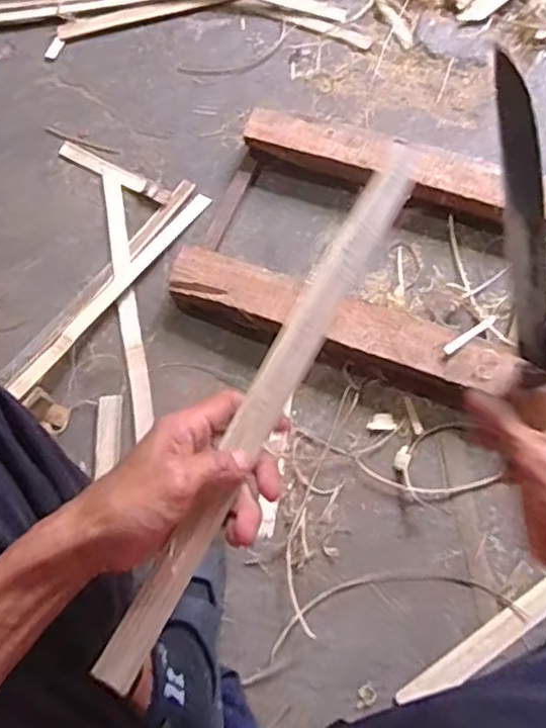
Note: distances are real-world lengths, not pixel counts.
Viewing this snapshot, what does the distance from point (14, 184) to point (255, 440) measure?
0.622 meters

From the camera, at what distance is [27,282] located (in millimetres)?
806

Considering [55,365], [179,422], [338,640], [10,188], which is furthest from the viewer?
[10,188]

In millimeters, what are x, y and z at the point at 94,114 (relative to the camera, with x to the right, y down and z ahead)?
(-245, -342, 870)

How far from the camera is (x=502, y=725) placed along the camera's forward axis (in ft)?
1.668

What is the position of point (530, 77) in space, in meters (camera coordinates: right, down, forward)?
(0.348, -0.388, 0.845)

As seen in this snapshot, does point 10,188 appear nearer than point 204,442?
No

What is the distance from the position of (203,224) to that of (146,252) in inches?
3.08

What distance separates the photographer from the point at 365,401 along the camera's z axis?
73.2cm

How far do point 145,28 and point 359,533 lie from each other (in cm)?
74.6

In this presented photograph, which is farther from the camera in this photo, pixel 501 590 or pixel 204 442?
pixel 501 590

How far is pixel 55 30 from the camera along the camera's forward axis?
92.5 centimetres

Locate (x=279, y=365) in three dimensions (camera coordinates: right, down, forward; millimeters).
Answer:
(4, -1, 408)

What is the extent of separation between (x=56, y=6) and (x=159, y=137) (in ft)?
0.975

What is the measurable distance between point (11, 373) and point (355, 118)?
53.4 cm

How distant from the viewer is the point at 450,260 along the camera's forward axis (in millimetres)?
772

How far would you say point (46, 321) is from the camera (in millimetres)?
787

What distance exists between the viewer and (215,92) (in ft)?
2.858

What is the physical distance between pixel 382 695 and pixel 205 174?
0.602m

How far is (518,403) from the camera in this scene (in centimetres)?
40.3

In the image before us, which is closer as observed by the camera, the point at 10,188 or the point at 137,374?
the point at 137,374

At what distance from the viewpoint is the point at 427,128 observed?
2.722 feet

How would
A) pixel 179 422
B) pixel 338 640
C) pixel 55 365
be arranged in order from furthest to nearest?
pixel 55 365 → pixel 338 640 → pixel 179 422
